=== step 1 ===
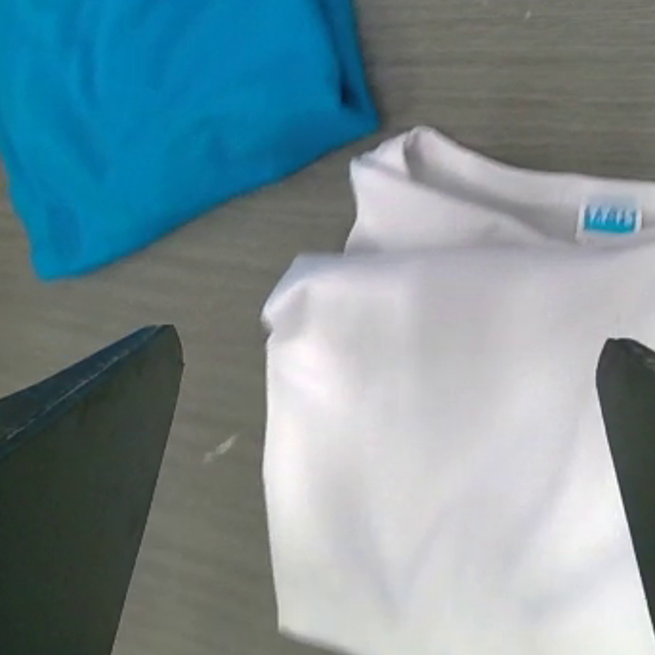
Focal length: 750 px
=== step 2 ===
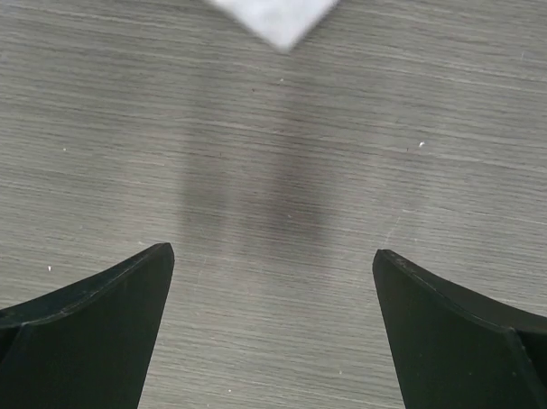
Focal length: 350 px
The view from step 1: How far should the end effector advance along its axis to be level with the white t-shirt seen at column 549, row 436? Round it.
roughly 0.04 meters
